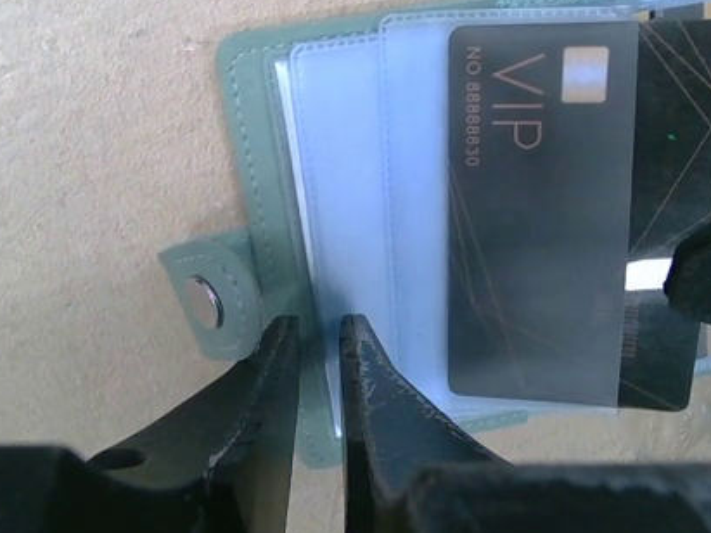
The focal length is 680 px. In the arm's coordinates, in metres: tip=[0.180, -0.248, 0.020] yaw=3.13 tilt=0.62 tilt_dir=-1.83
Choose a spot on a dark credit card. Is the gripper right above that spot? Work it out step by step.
Dark credit card: at (538, 134)
Where the gripper would land: (316, 322)
Error right in the image: about 0.047 m
Error up in the image: about 0.043 m
Image right, in the arm's axes = (cos(yaw), sin(yaw)) = (cos(3.13), sin(3.13)) = (-1.000, 0.012)
Image up, in the arm's axes = (-sin(yaw), cos(yaw)) = (-0.012, -1.000)
Move = error right * image right + error up * image up = 0.047 * (-1.000, 0.012) + 0.043 * (-0.012, -1.000) = (-0.048, -0.042) m
Goal = tip + move = (0.180, -0.248) + (-0.048, -0.042) = (0.132, -0.290) m
Distance to move = sqrt((-0.048)^2 + (-0.042)^2) = 0.064 m
Lined up (within 0.02 m)? 0.064 >= 0.02, so no
